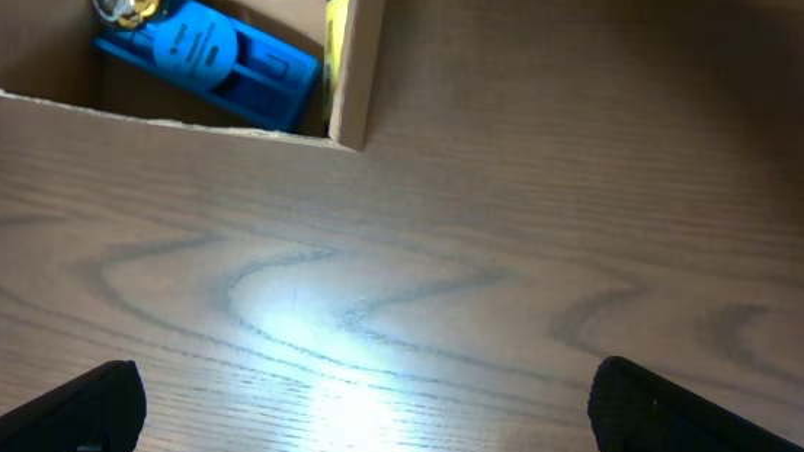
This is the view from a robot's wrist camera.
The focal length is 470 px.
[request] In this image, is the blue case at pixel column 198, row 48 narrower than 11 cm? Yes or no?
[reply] yes
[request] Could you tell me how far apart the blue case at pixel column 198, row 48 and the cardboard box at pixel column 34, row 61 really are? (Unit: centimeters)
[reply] Roughly 9.0 cm.
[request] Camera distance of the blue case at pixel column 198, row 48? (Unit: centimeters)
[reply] I'd estimate 28.6 cm.
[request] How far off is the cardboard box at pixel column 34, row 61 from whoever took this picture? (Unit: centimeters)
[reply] That's 26.4 cm.
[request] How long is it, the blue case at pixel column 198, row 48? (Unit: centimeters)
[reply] 10.8 cm.
